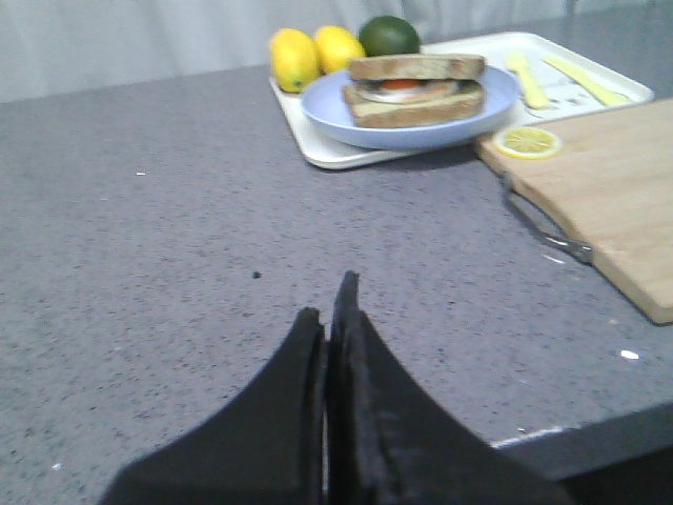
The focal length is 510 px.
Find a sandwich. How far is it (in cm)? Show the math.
Location: (401, 89)
Opposite edges: (343, 91), (484, 91)
Span in pixels = 484 - 343 = 141 px
Physical span ≈ 15.1 cm
Depth = focal length × physical span / span in pixels = 510 × 15.1 / 141 = 54.6 cm
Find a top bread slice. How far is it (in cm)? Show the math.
Location: (466, 67)
Opposite edges: (349, 66), (484, 66)
Span in pixels = 484 - 349 = 135 px
Physical span ≈ 13.3 cm
Depth = focal length × physical span / span in pixels = 510 × 13.3 / 135 = 50.2 cm
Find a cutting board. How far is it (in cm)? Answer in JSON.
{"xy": [606, 188], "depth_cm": 40.3}
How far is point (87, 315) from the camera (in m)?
0.358
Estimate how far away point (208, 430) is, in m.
0.069
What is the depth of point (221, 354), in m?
0.320
